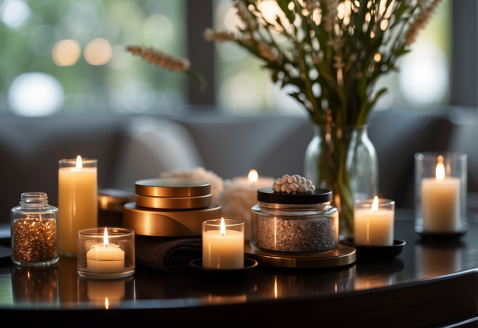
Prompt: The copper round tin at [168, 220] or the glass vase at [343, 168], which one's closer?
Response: copper round tin

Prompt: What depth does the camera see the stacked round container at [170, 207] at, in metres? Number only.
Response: 1.172

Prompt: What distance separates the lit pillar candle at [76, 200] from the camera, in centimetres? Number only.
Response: 122.4

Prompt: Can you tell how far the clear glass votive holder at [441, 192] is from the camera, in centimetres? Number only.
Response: 140.2

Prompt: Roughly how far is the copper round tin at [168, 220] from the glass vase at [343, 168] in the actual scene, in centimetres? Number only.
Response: 33.1

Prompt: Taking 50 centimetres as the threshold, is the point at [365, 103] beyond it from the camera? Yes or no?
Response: Yes

